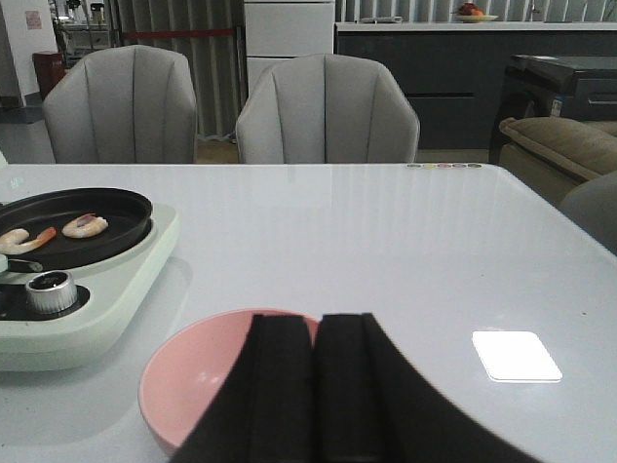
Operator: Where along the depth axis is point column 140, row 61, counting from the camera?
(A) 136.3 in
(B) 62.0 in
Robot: B
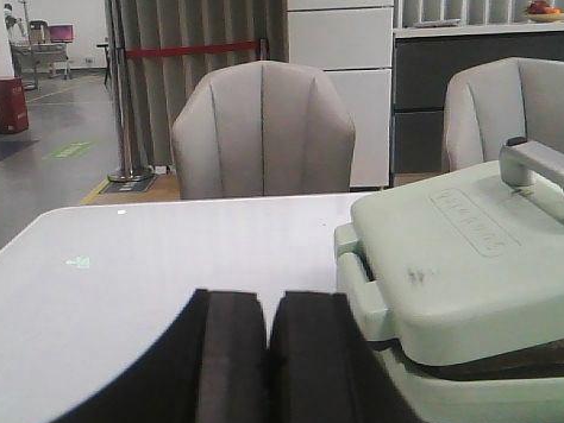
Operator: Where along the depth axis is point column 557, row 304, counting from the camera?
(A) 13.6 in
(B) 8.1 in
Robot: A
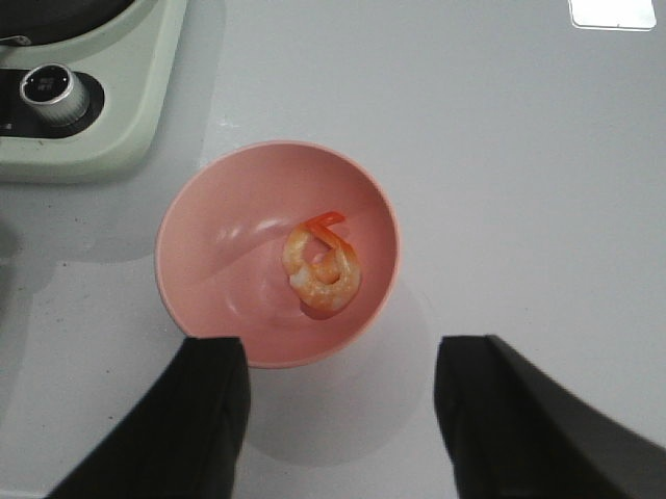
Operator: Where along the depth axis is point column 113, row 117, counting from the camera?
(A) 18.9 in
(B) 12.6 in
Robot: B
